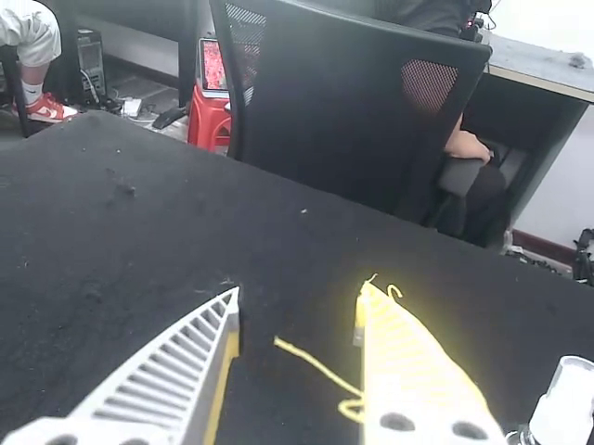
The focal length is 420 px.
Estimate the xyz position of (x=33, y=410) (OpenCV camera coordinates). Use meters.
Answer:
(-0.168, 0.128, 0.280)

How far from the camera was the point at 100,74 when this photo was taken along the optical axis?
100.45 inches

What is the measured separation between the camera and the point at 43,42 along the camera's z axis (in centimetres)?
175.8

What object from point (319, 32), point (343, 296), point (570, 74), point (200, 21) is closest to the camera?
point (343, 296)

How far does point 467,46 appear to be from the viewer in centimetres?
61.8

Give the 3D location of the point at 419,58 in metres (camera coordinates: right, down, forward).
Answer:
(0.203, -0.240, 0.643)

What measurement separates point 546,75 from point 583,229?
0.67 meters

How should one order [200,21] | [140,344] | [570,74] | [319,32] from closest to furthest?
[140,344], [319,32], [570,74], [200,21]

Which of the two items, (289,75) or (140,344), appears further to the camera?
(289,75)

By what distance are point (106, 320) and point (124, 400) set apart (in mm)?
295

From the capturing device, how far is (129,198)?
1.593ft

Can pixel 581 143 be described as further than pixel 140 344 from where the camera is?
Yes

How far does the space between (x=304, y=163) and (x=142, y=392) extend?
78.3 cm

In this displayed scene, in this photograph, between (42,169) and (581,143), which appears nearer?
(42,169)

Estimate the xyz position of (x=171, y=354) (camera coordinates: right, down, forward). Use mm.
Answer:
(-26, 31, 95)

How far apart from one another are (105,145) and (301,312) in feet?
1.21

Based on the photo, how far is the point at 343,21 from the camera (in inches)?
25.74

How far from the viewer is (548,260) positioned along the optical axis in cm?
170.7

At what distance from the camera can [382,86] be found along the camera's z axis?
2.254ft

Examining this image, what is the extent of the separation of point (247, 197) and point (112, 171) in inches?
6.72

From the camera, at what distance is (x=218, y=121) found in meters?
1.74

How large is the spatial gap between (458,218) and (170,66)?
90.72 inches

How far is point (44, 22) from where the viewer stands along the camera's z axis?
1.71m
